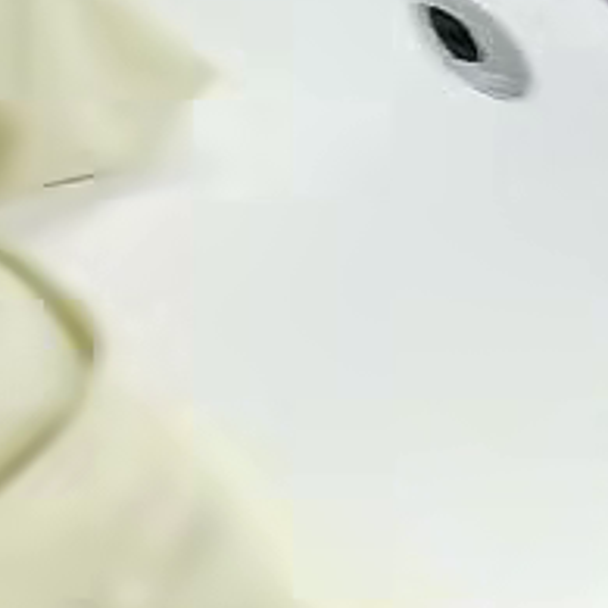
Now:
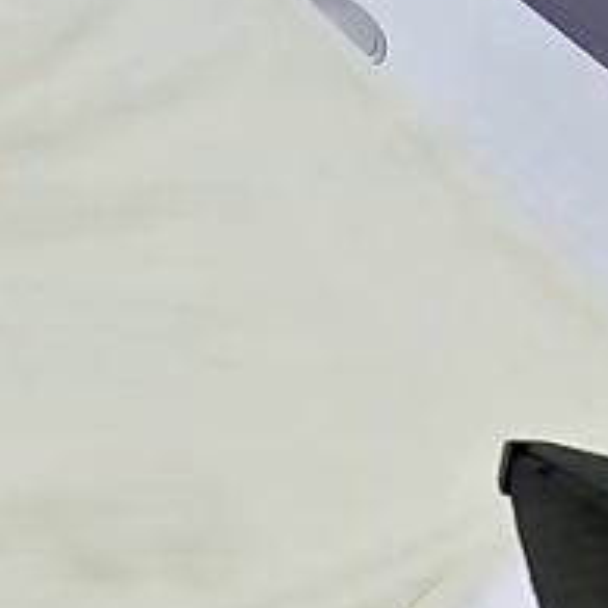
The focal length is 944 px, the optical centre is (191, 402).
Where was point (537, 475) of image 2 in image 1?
on the gripper
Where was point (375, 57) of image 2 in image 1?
[511, 90]
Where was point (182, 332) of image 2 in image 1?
[317, 368]
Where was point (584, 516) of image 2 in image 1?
on the gripper
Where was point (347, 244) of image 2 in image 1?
[482, 291]
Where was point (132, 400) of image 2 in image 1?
[265, 445]
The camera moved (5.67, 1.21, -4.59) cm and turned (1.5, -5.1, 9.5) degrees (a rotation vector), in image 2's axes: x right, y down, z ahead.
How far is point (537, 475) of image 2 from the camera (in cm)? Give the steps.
Match in image 1: it moves with the camera, so can't triangulate
Depth ≈ 9.6 cm
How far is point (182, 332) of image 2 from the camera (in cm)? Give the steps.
Match in image 1: (317, 368)
Lens distortion: small
Corrected for the turn = (317, 368) rotated by (-1.5, 5.1, -9.5) degrees = (398, 365)
Parallax in x = 398 - 182 = 216 px
Pixels from centre = 398 - 191 = 207 px
Depth = (focal length * move right - pixels from centre * move ahead) / parallax = (944 * 5.67 - 207 * (-4.59)) / 216 = (5352.48 - (-950.13)) / 216 = 6302.61 / 216 = 29.2 cm
